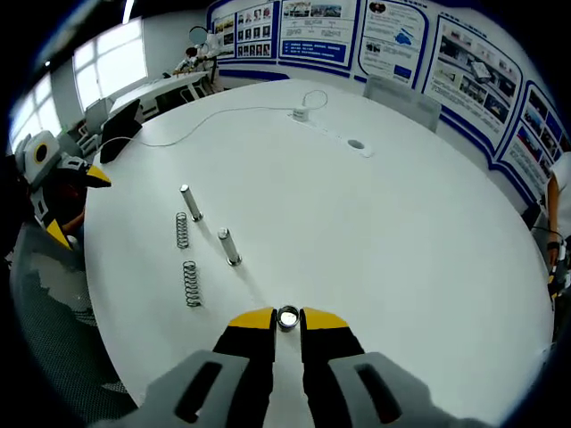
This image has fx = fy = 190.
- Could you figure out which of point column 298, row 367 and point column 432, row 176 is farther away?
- Point column 432, row 176
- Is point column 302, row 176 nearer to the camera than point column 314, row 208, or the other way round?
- Point column 314, row 208
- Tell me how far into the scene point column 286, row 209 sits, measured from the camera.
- 260 mm
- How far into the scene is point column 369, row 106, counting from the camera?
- 651 mm
